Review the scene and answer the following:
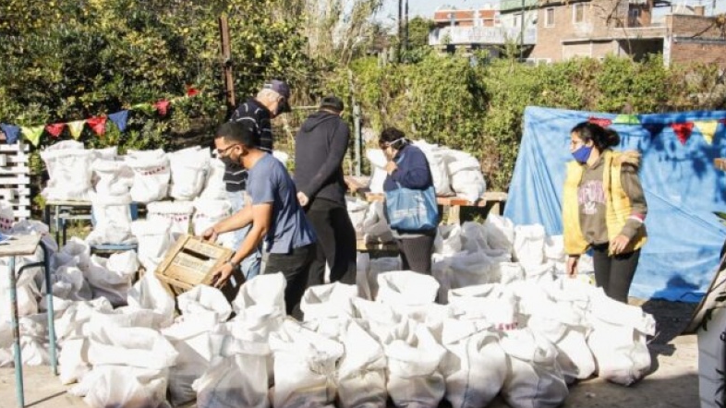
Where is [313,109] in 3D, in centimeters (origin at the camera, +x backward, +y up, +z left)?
(-1262, 140, 73)

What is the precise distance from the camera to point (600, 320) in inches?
195

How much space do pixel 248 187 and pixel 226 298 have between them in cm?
81

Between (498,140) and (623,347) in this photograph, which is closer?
(623,347)

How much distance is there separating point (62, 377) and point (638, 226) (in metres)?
3.41

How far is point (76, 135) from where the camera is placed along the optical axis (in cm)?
1087

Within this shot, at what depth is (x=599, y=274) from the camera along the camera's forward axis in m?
5.47

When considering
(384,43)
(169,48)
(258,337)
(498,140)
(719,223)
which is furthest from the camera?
(384,43)

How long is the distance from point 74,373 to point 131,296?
2.41 feet

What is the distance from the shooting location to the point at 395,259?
634cm

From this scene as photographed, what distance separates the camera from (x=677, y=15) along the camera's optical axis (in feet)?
106

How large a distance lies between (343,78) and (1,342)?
8086mm

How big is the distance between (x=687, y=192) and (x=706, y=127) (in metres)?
0.59

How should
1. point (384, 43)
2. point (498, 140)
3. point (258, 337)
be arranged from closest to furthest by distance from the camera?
1. point (258, 337)
2. point (498, 140)
3. point (384, 43)

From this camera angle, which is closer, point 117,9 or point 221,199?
point 221,199

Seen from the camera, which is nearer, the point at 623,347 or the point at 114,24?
the point at 623,347

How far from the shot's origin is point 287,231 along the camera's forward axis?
189 inches

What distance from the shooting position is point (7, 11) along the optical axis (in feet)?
42.7

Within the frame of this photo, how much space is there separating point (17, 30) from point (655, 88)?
9.45 metres

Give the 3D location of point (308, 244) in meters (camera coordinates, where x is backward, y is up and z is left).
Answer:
(-4.87, -0.23, 0.31)

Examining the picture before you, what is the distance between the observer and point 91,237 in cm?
693

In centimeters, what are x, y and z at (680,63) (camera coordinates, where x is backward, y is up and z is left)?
(-1146, 188, -424)

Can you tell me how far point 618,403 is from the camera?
4.64 meters
